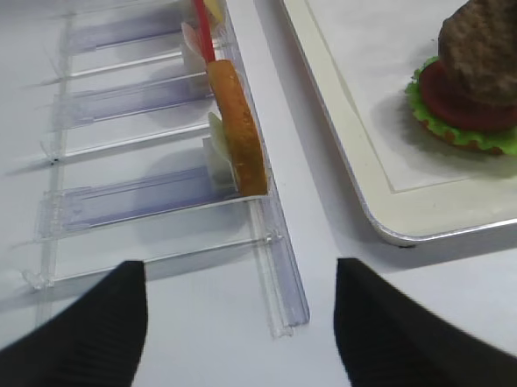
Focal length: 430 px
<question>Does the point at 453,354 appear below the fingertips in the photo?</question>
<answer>yes</answer>
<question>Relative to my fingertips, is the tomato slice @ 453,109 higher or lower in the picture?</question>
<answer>higher</answer>
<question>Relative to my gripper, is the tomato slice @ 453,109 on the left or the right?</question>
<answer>right</answer>
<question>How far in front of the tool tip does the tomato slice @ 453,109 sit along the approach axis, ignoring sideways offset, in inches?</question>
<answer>9.6</answer>
